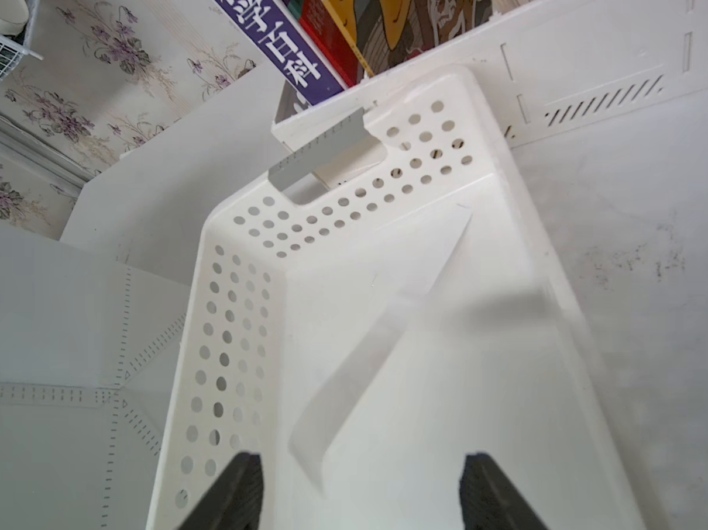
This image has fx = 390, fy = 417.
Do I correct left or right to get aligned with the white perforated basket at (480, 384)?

Right.

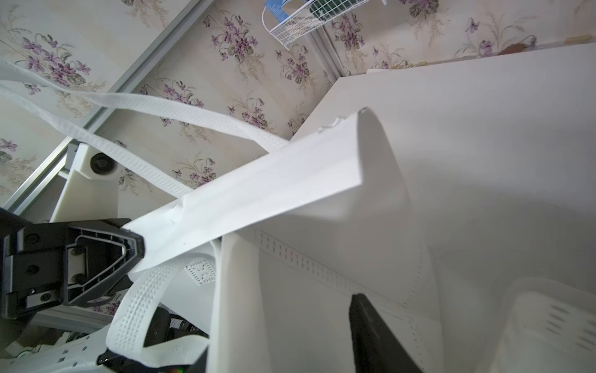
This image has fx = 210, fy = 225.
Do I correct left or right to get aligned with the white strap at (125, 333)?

Left.

